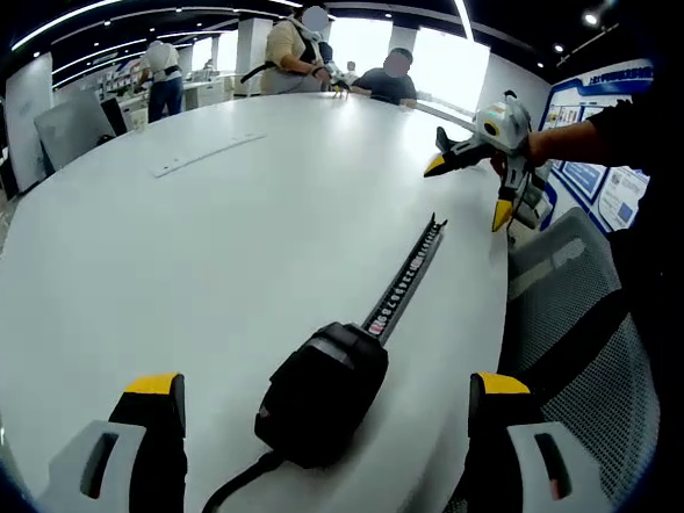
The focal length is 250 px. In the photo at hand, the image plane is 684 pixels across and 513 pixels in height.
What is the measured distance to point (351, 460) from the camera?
13.1cm

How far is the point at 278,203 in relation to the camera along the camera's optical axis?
338 millimetres

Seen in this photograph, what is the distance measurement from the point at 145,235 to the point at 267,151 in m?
0.320

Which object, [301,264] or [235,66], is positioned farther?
[235,66]

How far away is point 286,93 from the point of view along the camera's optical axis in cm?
126.5

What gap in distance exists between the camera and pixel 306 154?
489mm

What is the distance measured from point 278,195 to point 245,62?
19.305 feet

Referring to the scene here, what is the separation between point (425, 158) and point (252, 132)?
48.2cm

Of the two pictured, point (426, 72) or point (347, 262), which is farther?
point (426, 72)

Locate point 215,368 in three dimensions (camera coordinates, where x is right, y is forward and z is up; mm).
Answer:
(-101, 163, -89)

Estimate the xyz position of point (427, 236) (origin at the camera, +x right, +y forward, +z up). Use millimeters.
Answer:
(118, 323, 28)

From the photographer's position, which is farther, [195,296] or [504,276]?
[504,276]

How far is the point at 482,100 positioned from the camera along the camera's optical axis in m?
3.559

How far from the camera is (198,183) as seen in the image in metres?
0.353

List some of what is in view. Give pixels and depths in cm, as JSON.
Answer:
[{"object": "black tape measure", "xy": [323, 388], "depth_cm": 9.3}]

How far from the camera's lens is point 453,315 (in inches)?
9.65

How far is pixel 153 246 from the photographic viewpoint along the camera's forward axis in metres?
0.238

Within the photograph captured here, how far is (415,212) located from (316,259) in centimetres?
20.1
